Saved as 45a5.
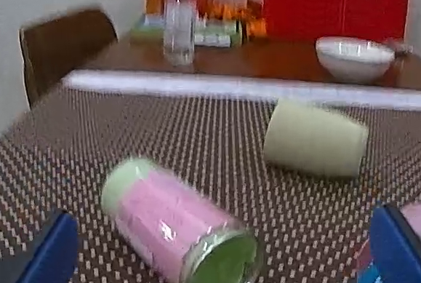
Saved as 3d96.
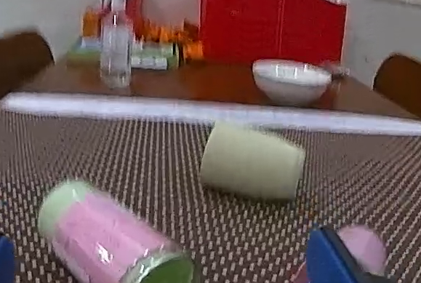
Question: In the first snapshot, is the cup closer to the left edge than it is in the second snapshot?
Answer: no

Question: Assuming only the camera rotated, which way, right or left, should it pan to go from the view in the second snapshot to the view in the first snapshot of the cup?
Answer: left

